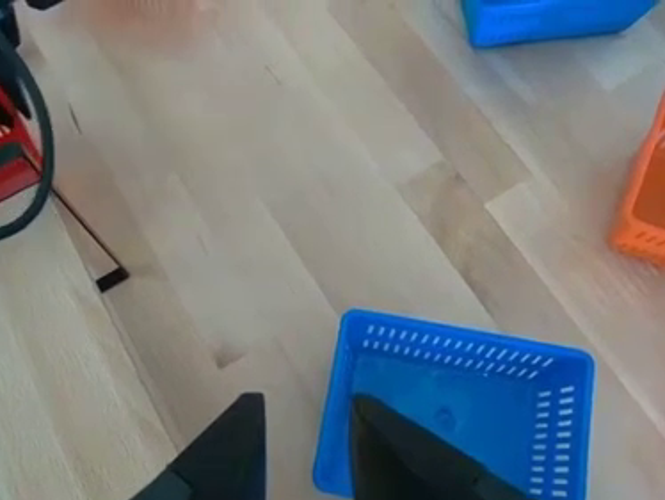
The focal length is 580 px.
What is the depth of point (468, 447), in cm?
39.6
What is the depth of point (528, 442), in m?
0.391
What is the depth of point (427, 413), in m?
0.405
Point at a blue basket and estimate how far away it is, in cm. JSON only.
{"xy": [495, 390], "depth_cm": 40.4}
